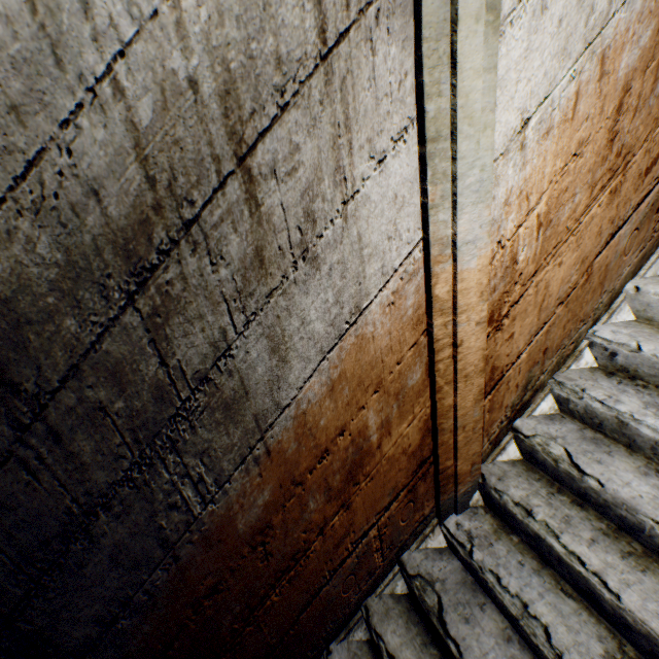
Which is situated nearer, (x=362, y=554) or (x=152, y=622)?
(x=152, y=622)

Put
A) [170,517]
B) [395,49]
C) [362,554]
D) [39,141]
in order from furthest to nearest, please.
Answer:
[362,554] → [170,517] → [395,49] → [39,141]

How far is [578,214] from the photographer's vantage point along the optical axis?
135 cm

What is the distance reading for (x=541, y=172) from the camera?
119 cm

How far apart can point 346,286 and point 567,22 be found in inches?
42.1

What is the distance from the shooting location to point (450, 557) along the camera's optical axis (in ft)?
5.36

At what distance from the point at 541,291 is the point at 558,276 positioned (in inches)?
4.4

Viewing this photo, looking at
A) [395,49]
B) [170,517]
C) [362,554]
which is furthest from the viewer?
[362,554]

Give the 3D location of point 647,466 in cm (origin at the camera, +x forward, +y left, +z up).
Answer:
(136, -132, -57)

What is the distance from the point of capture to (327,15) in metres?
0.73

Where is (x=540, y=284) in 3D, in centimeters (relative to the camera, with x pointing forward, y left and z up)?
(141, -90, 19)

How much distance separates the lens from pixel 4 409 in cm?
72

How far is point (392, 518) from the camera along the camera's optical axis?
155cm

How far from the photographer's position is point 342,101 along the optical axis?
818mm

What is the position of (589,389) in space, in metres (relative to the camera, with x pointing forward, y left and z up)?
(1.57, -1.24, -0.29)

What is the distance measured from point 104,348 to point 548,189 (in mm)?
1535

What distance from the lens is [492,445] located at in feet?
5.56

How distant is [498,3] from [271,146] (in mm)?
724

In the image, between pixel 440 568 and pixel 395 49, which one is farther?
pixel 440 568

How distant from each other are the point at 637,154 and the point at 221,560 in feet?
7.56

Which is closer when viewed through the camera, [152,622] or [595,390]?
[152,622]

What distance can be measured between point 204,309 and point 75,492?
1.98 feet

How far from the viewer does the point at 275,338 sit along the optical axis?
3.19 ft
